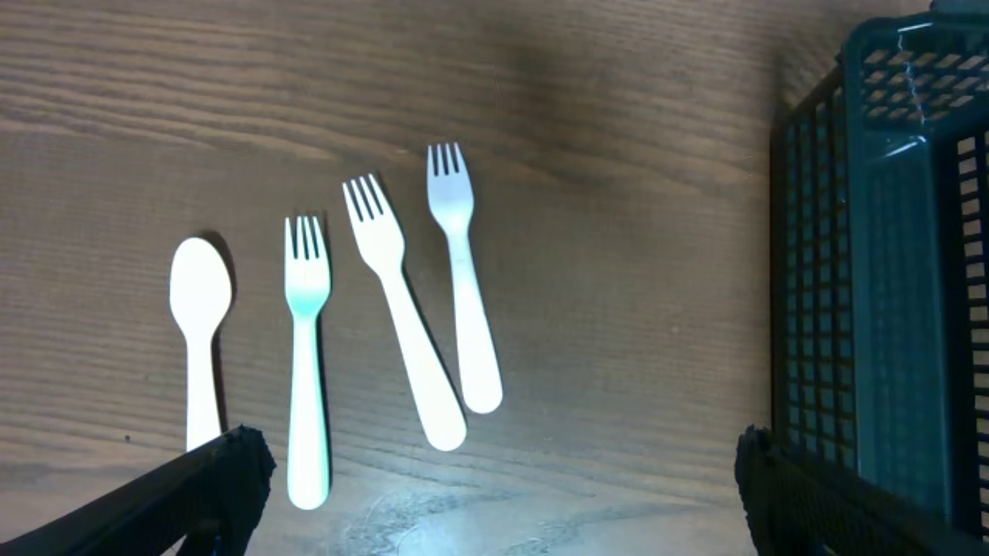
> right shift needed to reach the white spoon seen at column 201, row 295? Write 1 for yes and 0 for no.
0
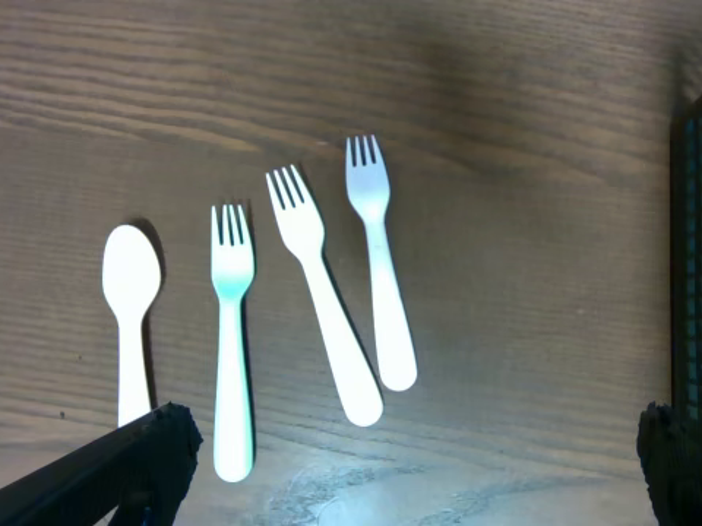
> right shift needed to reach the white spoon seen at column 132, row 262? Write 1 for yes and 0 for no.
0
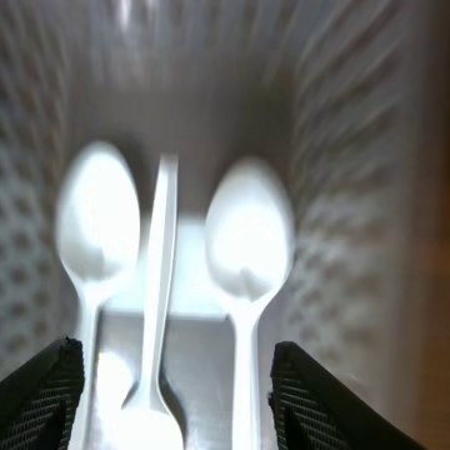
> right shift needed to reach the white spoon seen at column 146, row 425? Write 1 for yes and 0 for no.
0
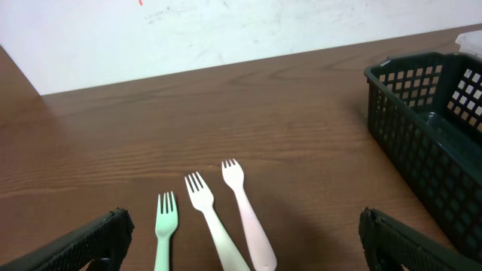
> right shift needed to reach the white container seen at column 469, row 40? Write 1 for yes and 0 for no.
1
